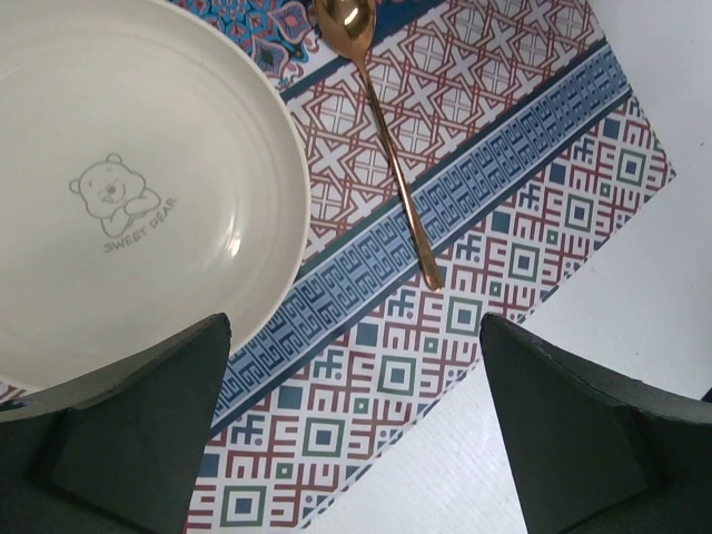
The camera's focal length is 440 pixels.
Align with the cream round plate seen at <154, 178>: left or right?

left

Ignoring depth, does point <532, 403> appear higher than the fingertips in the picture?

no

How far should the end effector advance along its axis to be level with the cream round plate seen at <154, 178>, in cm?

11.1

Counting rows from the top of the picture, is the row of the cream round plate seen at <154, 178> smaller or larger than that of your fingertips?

smaller

